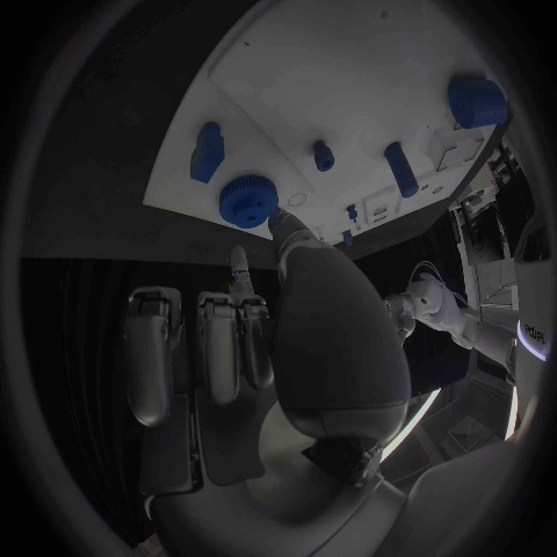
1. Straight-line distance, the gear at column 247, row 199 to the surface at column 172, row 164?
2.7 in.
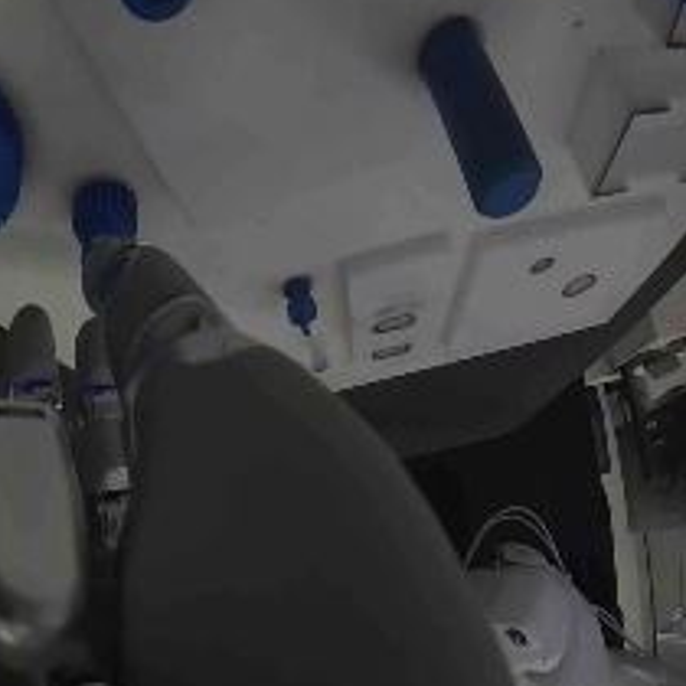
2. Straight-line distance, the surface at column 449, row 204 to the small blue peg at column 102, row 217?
5.4 in.
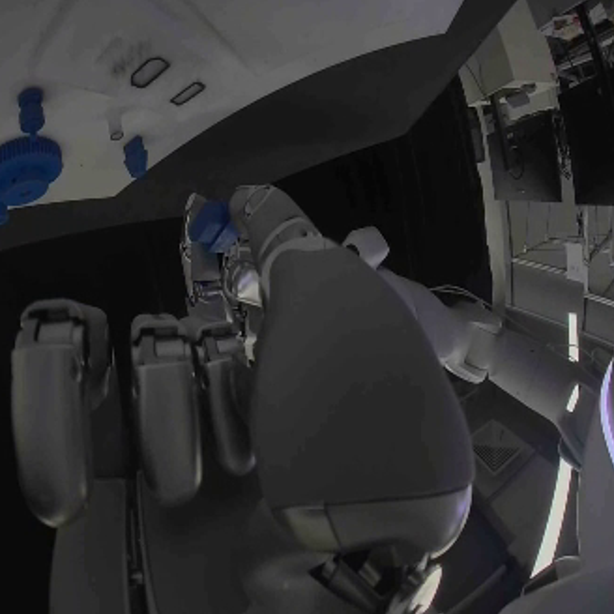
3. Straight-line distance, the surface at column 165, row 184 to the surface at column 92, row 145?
7.6 in.
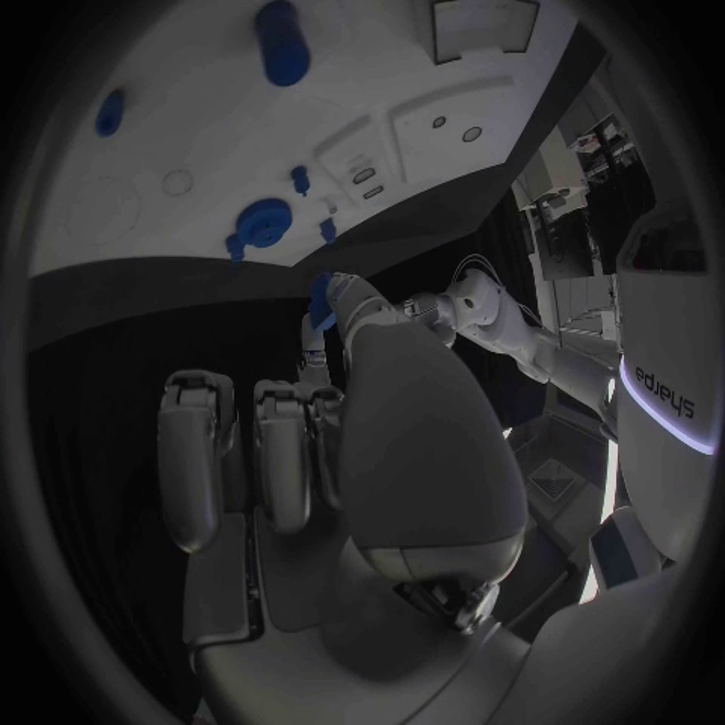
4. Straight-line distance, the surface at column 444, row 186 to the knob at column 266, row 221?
10.3 in.
